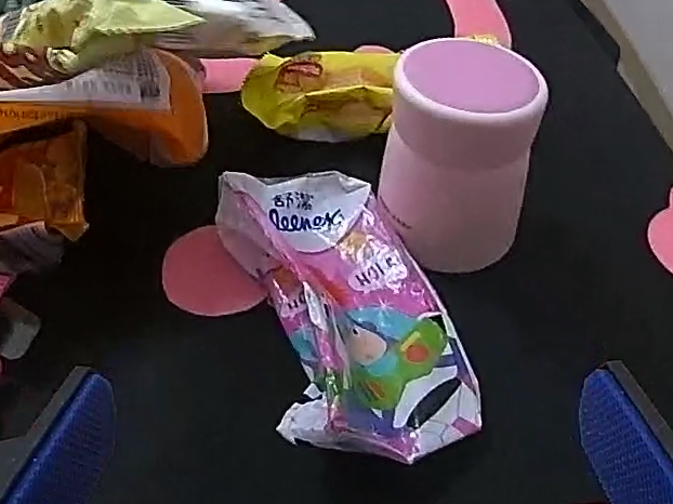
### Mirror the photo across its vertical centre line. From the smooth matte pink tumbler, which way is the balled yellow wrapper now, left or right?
Right.

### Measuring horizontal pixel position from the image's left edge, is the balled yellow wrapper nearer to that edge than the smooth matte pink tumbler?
Yes.

